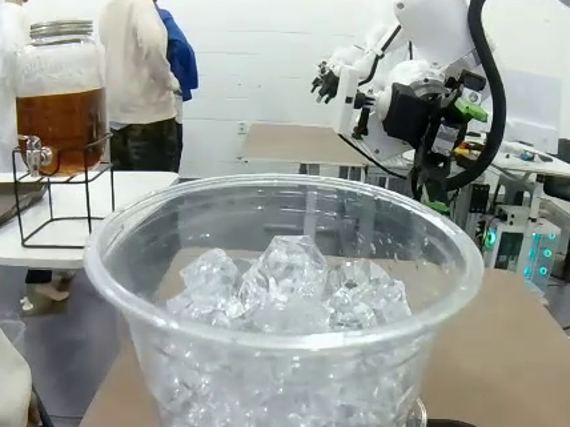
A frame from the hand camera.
The camera is separated from the jar at (63, 116) by 0.68 m.
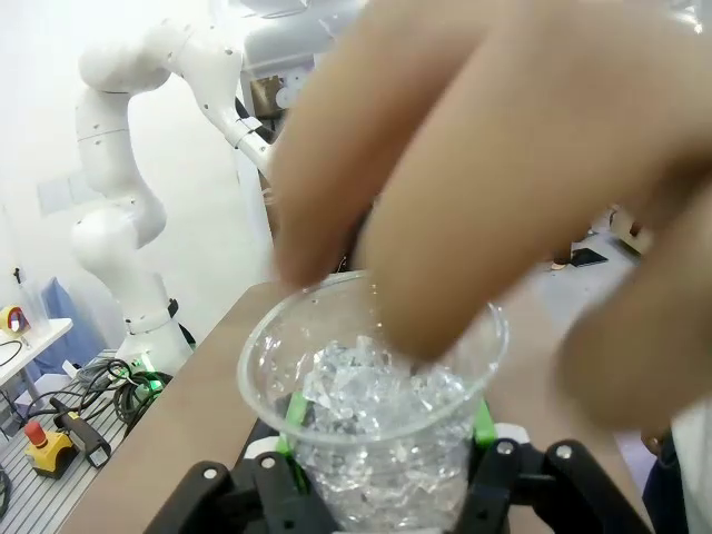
The camera is separated from point (77, 302) by 1.99 m.
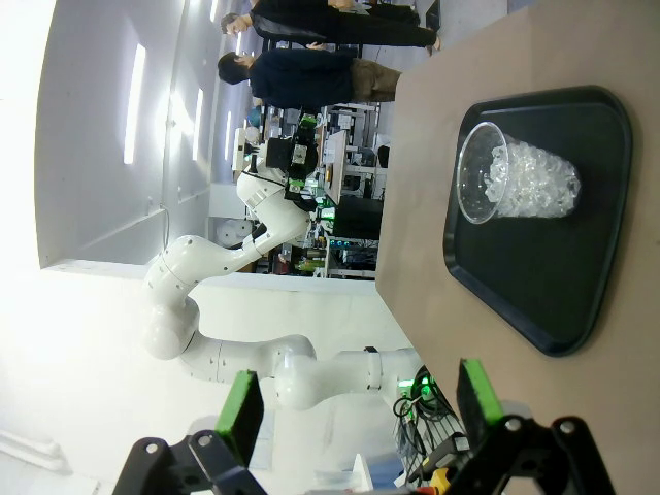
The camera is separated from the iced cup at (515, 186) by 0.28 m.
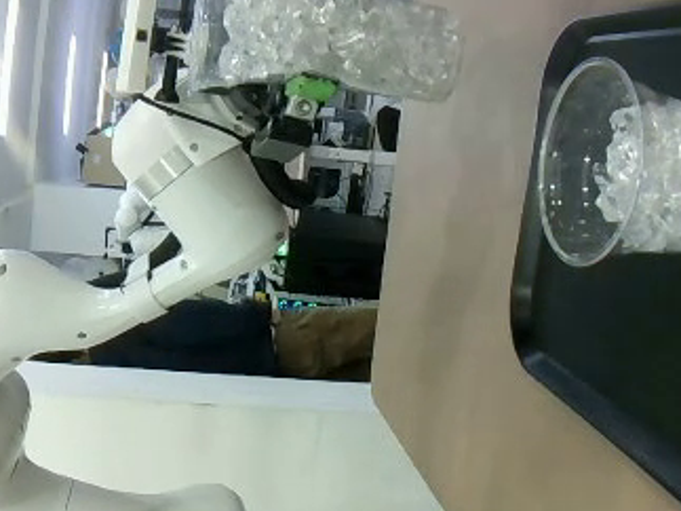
The camera is separated from point (62, 465) by 1.81 m.
